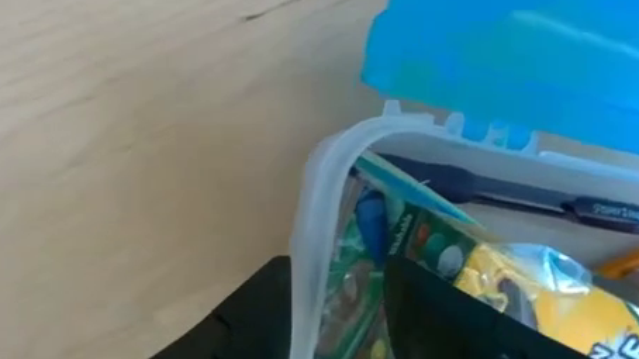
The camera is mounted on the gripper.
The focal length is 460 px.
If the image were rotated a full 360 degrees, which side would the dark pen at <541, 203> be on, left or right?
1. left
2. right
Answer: 2
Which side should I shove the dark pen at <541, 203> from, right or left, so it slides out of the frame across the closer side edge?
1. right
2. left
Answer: 2
